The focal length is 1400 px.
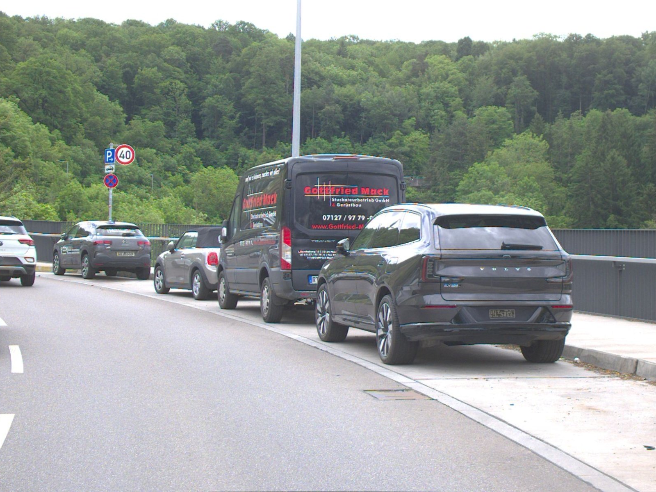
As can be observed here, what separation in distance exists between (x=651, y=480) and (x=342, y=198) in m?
12.2

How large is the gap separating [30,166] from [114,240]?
34.7 meters

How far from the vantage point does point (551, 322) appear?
1449cm

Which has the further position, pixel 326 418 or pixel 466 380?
pixel 466 380

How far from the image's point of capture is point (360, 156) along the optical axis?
20.7m

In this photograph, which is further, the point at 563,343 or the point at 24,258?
the point at 24,258

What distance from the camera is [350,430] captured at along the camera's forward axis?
1060 centimetres

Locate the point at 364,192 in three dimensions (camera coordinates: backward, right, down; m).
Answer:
(-20.72, 0.54, -0.78)

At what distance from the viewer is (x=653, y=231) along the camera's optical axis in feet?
65.9

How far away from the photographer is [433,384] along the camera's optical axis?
13.5m

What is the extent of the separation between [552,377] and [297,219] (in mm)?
6963

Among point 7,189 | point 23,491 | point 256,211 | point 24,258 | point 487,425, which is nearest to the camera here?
point 23,491

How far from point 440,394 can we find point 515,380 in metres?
1.36

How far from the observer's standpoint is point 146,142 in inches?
1601

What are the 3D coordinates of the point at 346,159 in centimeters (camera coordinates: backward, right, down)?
(-2071, 27, -126)

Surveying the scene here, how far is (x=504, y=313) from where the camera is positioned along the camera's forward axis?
564 inches

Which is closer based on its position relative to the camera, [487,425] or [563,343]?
[487,425]

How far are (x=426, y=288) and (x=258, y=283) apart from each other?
28.9 feet

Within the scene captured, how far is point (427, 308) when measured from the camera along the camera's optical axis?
46.9ft

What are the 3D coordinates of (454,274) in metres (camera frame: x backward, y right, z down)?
(-14.29, 1.28, 0.28)

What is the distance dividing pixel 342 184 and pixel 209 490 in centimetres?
1274

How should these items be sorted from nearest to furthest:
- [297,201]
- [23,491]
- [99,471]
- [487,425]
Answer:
[23,491], [99,471], [487,425], [297,201]

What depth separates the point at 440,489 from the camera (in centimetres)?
815
